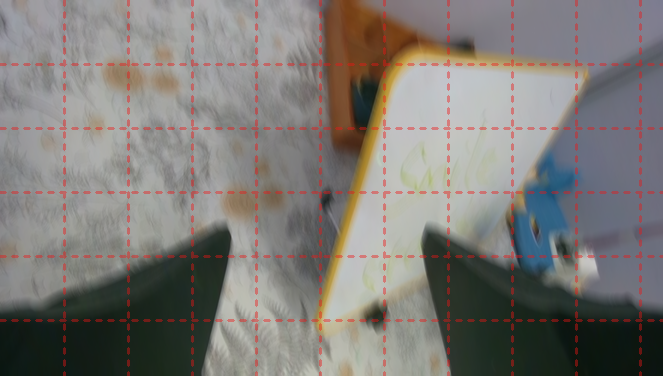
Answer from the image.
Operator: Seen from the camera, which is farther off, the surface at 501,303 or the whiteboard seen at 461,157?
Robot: Depth comparison of the surface at 501,303 and the whiteboard seen at 461,157: the farther is the whiteboard seen at 461,157.
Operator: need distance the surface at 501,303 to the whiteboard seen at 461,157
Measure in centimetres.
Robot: Between the surface at 501,303 and the whiteboard seen at 461,157, the distance is 25.2 centimeters.
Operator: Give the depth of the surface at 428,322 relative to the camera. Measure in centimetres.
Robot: The surface at 428,322 lies at roughly 45.4 centimeters from the camera.
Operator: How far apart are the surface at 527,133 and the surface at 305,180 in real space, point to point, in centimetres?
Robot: The surface at 527,133 and the surface at 305,180 are 26.5 centimeters apart.
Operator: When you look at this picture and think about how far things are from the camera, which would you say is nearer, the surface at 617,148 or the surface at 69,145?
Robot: Measured from the camera, the closer of the surface at 617,148 and the surface at 69,145 is the surface at 69,145.
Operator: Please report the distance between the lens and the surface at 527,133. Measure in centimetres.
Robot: The depth at the surface at 527,133 is 37.6 centimeters.
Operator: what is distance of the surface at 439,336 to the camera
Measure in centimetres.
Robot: In camera coordinates, the surface at 439,336 has a depth of 45.6 centimeters.
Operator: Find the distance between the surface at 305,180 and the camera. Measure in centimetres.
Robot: The surface at 305,180 lies at roughly 43.1 centimeters from the camera.
